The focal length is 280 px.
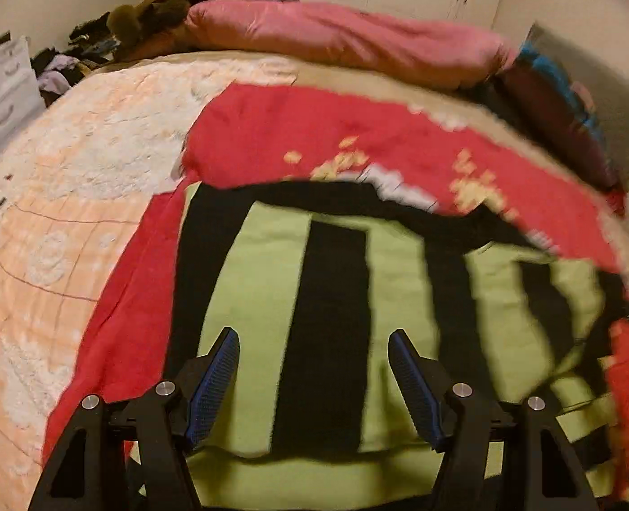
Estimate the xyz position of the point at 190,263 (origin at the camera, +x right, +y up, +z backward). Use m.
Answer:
(-0.077, -0.005, -0.160)

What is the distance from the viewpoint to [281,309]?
0.149m

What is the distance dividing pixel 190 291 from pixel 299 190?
125 mm

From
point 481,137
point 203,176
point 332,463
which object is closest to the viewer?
point 332,463

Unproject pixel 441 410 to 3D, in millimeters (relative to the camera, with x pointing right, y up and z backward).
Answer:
(37, -45, -65)

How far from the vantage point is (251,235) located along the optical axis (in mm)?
178

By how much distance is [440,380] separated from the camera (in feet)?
0.256

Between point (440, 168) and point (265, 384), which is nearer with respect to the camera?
point (265, 384)

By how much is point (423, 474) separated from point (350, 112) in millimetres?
399

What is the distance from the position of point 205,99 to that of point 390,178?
1.018 ft

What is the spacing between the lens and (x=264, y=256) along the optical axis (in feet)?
0.555

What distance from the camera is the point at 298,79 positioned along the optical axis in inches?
18.74

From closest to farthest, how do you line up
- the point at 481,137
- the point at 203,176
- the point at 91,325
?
the point at 91,325, the point at 203,176, the point at 481,137

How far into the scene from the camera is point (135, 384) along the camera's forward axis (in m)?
0.125

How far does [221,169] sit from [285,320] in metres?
0.156

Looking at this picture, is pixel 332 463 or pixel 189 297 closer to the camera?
pixel 332 463

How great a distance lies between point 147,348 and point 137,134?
0.996 feet

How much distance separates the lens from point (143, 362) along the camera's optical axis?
5.34 inches

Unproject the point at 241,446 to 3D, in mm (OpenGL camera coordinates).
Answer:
(-35, -90, -105)

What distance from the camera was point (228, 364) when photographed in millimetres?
104

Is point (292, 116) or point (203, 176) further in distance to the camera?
point (292, 116)

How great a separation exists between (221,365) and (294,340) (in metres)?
0.053

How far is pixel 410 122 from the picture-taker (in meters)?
0.363
